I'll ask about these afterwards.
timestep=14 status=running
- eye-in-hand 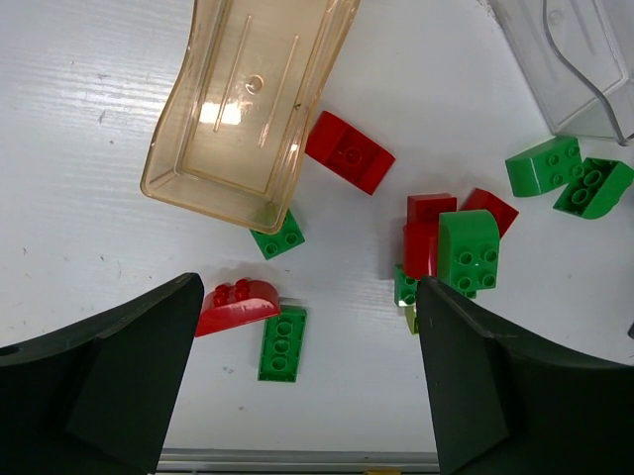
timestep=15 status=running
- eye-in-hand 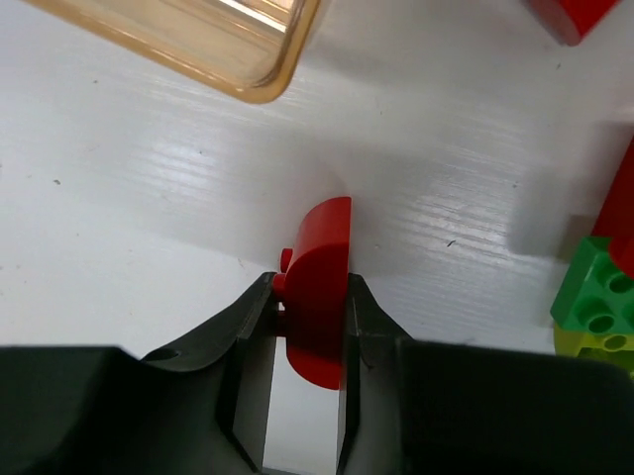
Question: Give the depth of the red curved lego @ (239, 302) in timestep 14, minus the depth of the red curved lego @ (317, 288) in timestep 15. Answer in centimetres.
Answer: 15.1 cm

